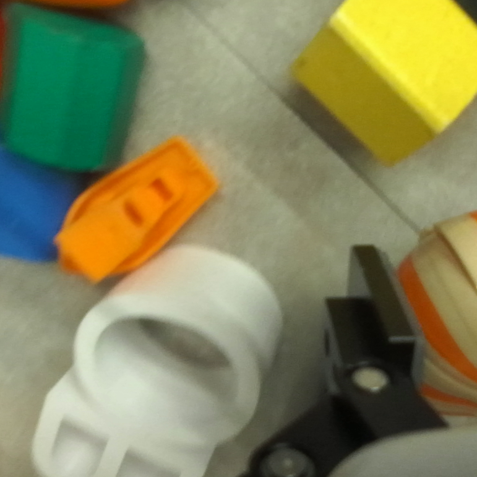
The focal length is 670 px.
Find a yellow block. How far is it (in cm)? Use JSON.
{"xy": [400, 55], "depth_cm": 15.9}
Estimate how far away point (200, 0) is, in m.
0.198
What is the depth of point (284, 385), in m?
0.253
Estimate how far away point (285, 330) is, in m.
0.242
